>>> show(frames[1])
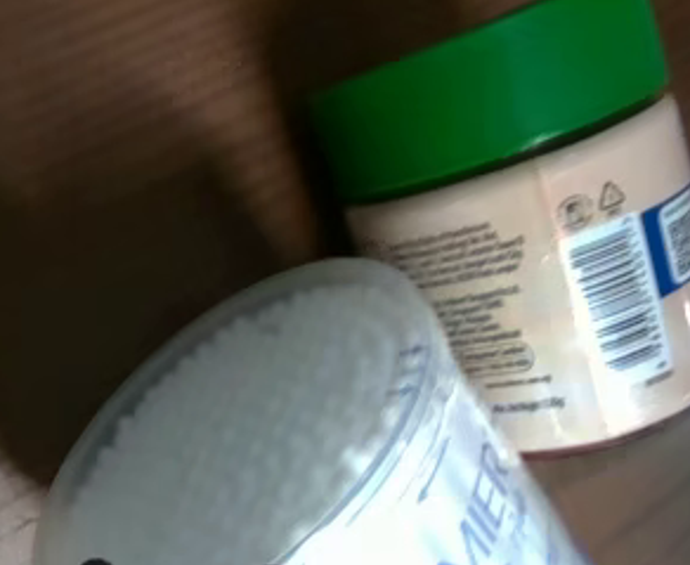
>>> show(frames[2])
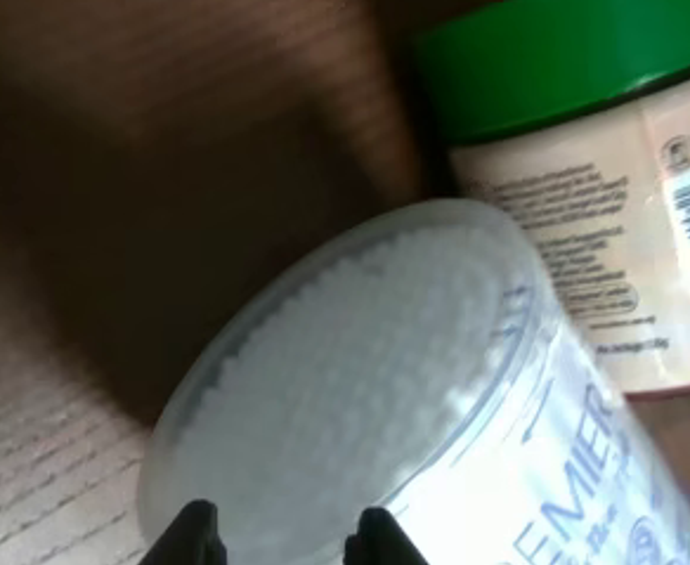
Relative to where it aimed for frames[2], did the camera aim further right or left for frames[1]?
right

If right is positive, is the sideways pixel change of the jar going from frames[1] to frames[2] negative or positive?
positive

